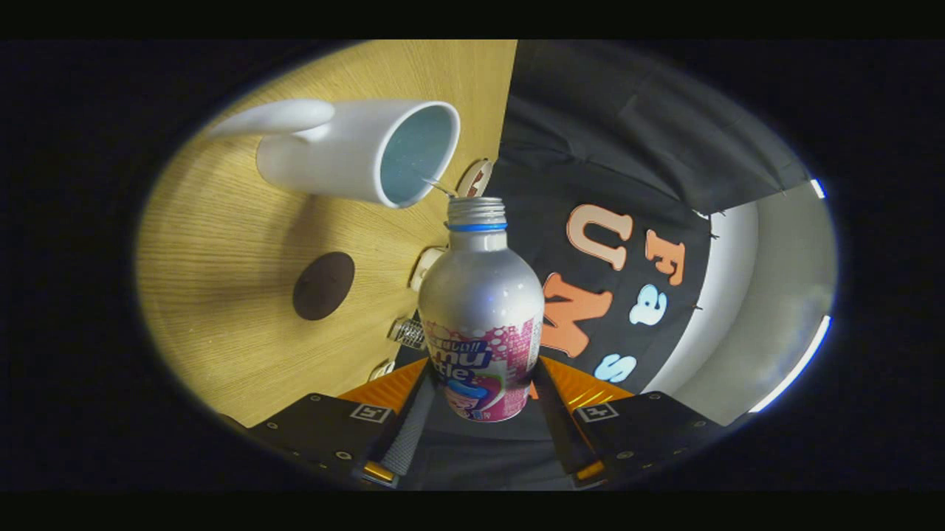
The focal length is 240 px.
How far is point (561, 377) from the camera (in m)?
0.11
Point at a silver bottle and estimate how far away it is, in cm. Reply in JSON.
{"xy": [480, 310], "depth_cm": 10.4}
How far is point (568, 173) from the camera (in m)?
0.82
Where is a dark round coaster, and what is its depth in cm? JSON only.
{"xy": [323, 285], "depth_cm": 25.5}
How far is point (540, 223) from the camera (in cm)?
82.8
